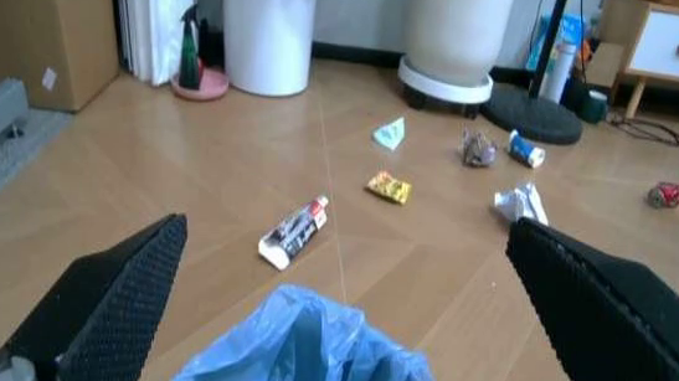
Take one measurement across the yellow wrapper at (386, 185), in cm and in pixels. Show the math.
True size: about 10.9 cm
Edge pixels: (373, 178), (408, 197)
Size in the image = sqrt((408 - 373)^2 + (197 - 178)^2) = 40 px
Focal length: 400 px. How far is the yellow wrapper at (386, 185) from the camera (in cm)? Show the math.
Distance = focal length * true size / size in the image = 400 * 10.9 / 40 = 109.0 cm
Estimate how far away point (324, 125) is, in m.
1.415
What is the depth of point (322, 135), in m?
1.356
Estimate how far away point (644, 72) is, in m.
1.781
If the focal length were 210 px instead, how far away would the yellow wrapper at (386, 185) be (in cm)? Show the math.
Distance = focal length * true size / size in the image = 210 * 10.9 / 40 = 57.2 cm
